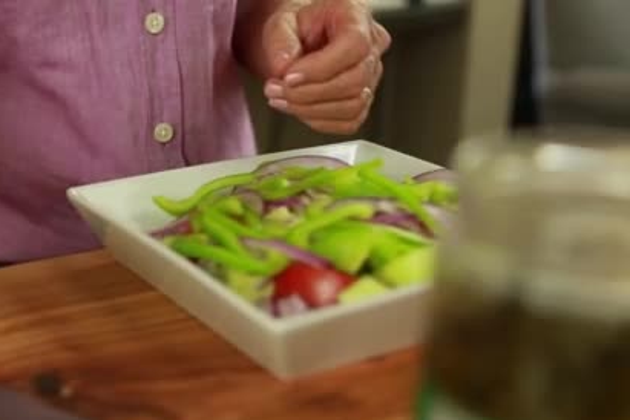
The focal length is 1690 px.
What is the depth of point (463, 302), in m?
0.73
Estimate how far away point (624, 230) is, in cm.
72.5
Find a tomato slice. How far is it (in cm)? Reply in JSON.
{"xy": [311, 284], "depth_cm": 102.5}
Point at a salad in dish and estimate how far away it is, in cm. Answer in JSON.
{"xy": [313, 230], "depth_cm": 108.3}
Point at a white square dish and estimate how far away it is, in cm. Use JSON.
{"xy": [230, 310], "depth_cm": 101.7}
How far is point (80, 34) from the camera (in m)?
1.29
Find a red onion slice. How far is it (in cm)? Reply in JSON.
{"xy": [299, 163], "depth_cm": 124.8}
